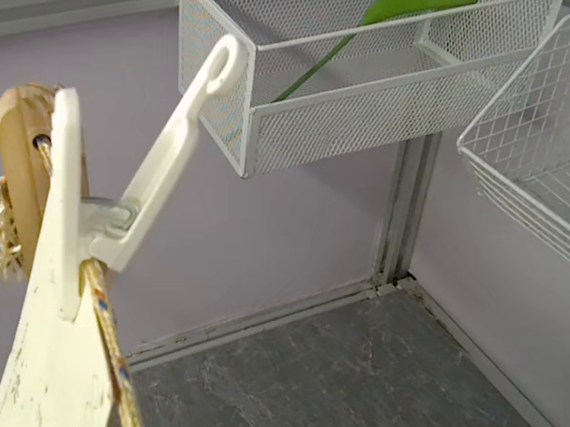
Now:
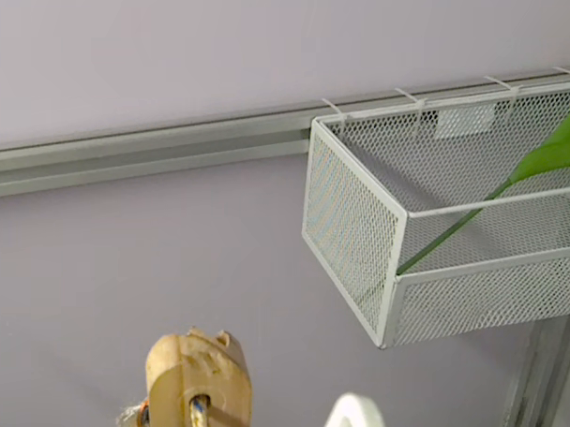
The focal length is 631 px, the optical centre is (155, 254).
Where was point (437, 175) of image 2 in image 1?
[296, 24]
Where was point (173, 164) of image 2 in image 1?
[52, 20]
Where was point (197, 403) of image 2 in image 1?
[39, 143]
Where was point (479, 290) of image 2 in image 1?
[326, 119]
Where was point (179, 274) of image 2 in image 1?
hidden
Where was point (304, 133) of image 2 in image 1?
out of view
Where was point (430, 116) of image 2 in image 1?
out of view
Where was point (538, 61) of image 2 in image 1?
out of view
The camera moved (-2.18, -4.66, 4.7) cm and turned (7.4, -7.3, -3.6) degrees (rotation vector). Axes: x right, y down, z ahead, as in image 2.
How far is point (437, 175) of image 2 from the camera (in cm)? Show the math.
In image 1: (296, 24)
Lens distortion: small, but non-square pixels can throw off triangulation
Depth by eye ≈ 53.2 cm
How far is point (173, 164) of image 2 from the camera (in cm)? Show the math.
In image 1: (52, 20)
Lens distortion: small, but non-square pixels can throw off triangulation
Depth by eye ≈ 48.6 cm
